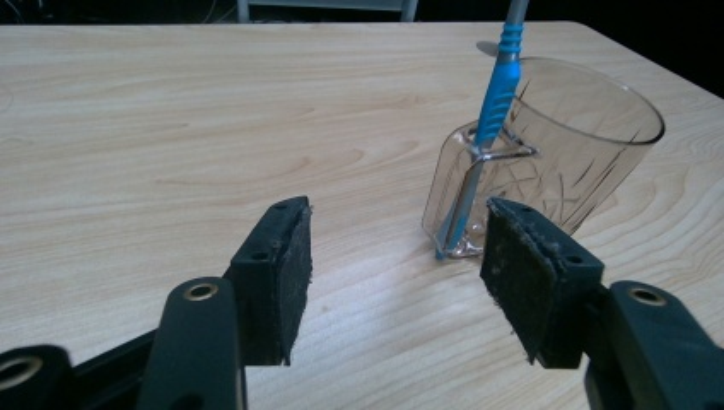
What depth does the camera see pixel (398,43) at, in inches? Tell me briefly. It's roughly 17.2 in from the lens.
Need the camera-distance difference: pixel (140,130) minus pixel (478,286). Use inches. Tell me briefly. It's 1.9 in farther away.
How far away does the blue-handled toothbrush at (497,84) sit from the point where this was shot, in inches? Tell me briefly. Roughly 5.9 in.
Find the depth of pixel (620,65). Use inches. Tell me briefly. I'd say 19.7 in.
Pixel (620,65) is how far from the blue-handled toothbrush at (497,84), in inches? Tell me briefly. It comes to 19.0 in.
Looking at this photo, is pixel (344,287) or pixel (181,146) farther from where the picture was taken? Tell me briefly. Pixel (181,146) is further.
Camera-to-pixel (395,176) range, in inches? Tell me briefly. 10.6 in, roughly.
